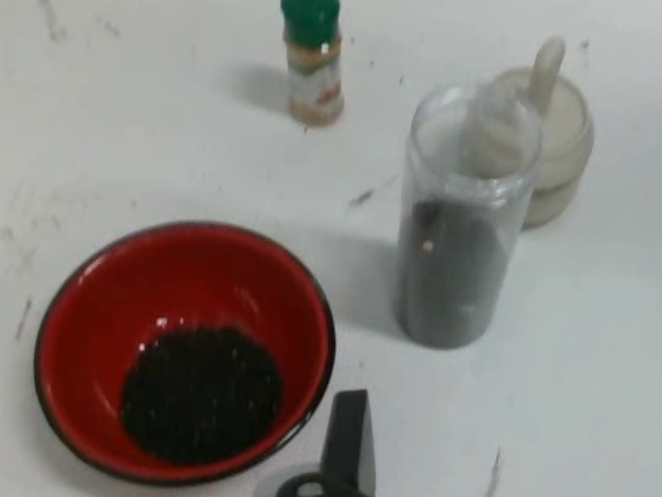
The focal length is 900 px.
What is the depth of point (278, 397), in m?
0.522
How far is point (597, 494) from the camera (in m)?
0.521
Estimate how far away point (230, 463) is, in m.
0.451
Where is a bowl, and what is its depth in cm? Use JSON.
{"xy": [185, 349], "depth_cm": 53.4}
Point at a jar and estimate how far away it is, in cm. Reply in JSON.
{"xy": [462, 214], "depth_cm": 42.3}
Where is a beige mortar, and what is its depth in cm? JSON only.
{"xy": [556, 148], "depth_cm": 53.7}
